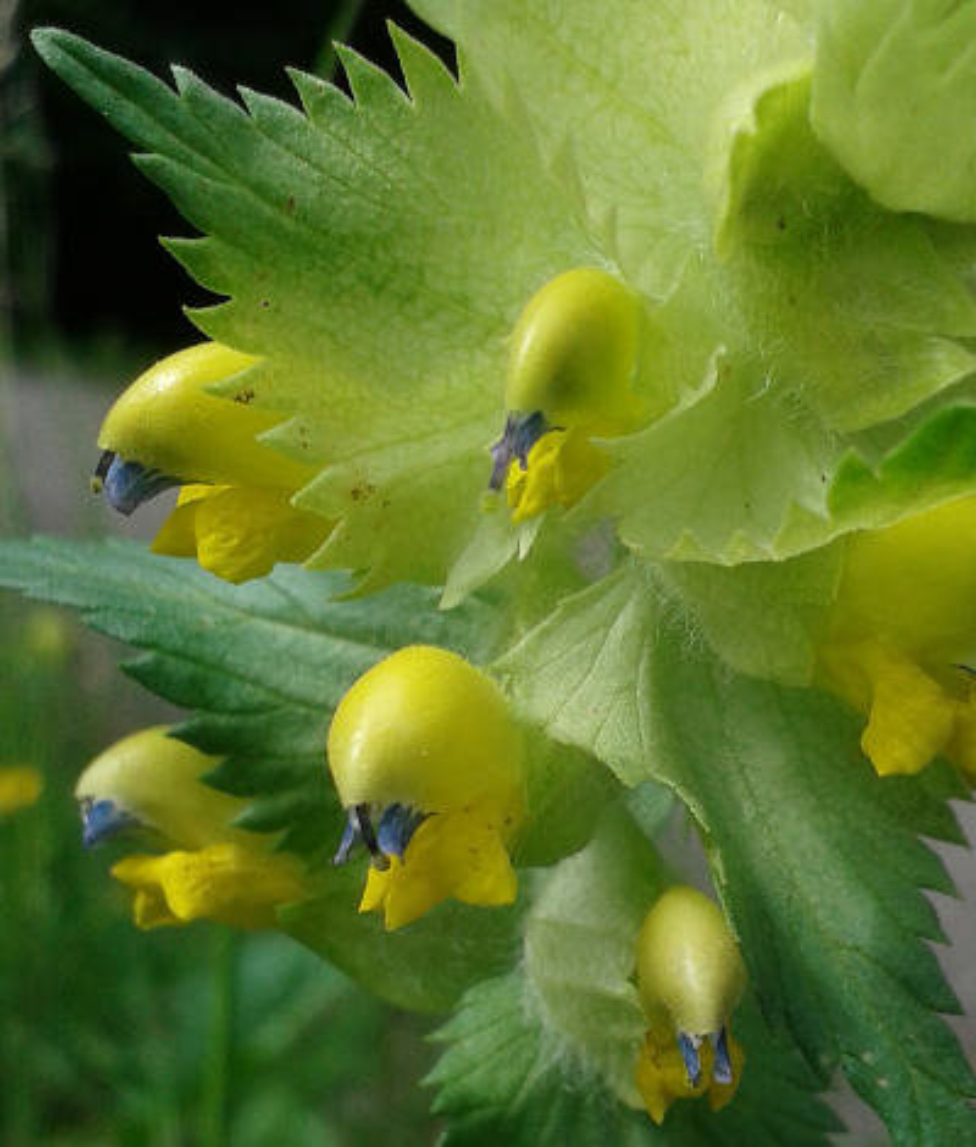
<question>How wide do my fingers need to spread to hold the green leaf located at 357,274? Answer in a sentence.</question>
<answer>Measured across, the green leaf located at 357,274 comes to 1.5 centimeters.</answer>
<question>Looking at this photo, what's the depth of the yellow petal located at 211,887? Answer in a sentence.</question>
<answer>From where the picture was taken, the yellow petal located at 211,887 is about 10.1 centimeters away.</answer>
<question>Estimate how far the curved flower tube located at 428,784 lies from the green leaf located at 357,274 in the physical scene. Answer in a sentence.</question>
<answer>The segment joining the green leaf located at 357,274 and the curved flower tube located at 428,784 has a length of 2.1 centimeters.</answer>
